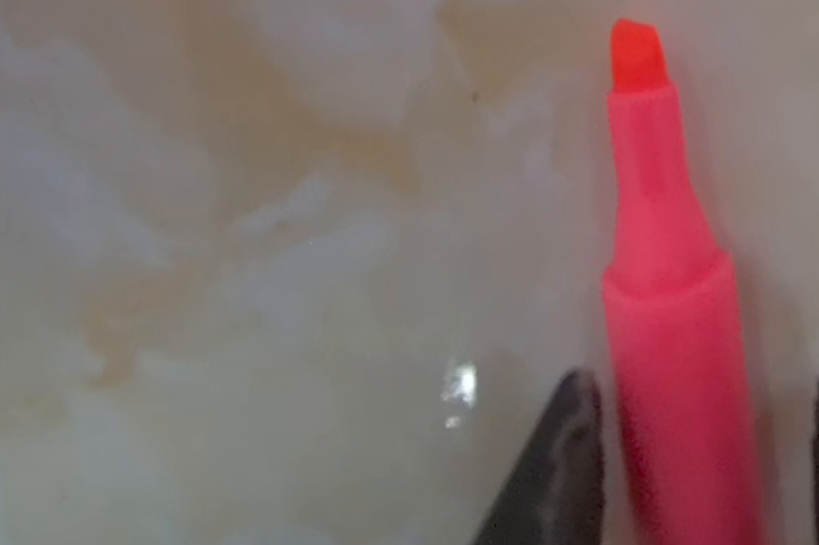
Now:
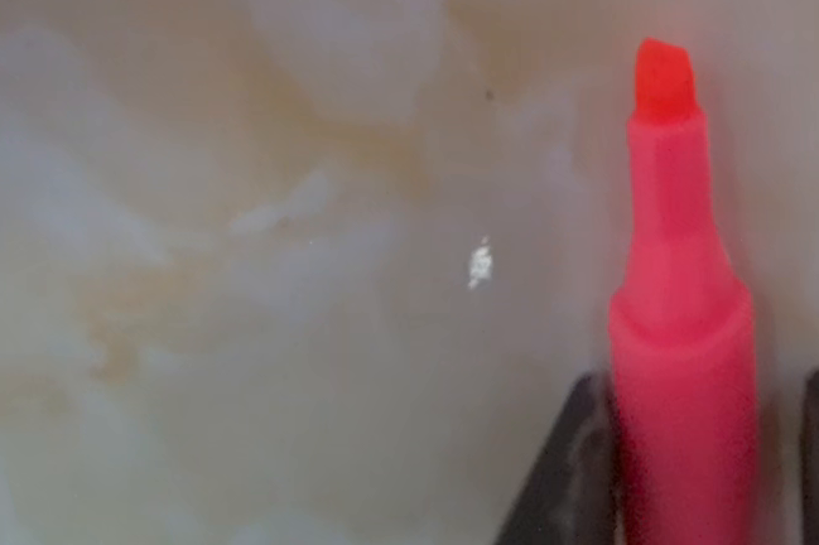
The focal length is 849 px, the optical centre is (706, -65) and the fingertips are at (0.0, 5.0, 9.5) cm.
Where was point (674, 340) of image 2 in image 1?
[661, 291]
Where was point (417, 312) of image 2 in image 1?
[404, 309]
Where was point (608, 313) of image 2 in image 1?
[593, 291]
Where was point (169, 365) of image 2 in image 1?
[166, 370]
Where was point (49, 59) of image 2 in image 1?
[70, 73]
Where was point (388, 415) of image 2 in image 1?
[373, 415]
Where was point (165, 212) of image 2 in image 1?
[169, 218]
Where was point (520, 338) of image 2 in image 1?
[503, 334]
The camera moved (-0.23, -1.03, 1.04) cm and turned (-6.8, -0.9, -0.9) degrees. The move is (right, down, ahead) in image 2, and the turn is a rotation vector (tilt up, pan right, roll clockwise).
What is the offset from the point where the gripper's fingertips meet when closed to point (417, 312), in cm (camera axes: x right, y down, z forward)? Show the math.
Same point in image 1: (404, 309)
Lens distortion: small
With the camera's turn undone = (404, 309) rotated by (6.8, 0.9, 0.9) degrees = (427, 188)
Disparity in y = 188 − 312 = -124 px
Pixels from centre = 188 − (-65) = 253 px
Depth = (focal length × move down − pixels from centre × move ahead) ÷ disparity = (849 × (-1.03) − 253 × 1.04) ÷ (-124) = (-874.47 − 263.12) ÷ (-124) = -1137.59 ÷ (-124) = 9.2 cm
Right of the camera ≈ -3.1 cm
Down from the camera ≈ 3.8 cm
Offset = (right, down, depth) − fingertips = (-3.1, 3.8, 9.2) − (0.0, 5.0, 9.5) = (-3.1, -1.2, -0.3) cm
Between the fingers? maybe
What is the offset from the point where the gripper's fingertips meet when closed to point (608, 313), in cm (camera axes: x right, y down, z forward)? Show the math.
Same point in image 1: (593, 291)
Lens distortion: small
With the camera's turn undone = (593, 291) rotated by (6.8, 0.9, 0.9) degrees = (606, 175)
Disparity in y = 175 − 313 = -138 px
Pixels from centre = 175 − (-65) = 240 px
Depth = (focal length × move down − pixels from centre × move ahead) ÷ disparity = (849 × (-1.03) − 240 × 1.04) ÷ (-138) = (-874.47 − 249.6) ÷ (-138) = -1124.07 ÷ (-138) = 8.1 cm
Right of the camera ≈ -0.9 cm
Down from the camera ≈ 3.4 cm
Offset = (right, down, depth) − fingertips = (-0.9, 3.4, 8.1) − (0.0, 5.0, 9.5) = (-0.9, -1.6, -1.4) cm
Between the fingers? no
